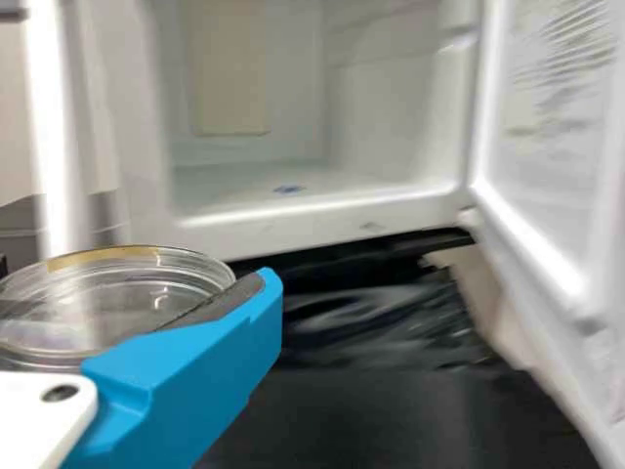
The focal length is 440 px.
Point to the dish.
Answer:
(146, 278)

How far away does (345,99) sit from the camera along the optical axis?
0.509 metres

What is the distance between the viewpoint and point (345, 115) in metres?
0.511

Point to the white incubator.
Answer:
(322, 231)

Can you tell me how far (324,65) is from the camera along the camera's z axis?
1.738ft

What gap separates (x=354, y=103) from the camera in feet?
1.623

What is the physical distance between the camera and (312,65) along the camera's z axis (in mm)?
536
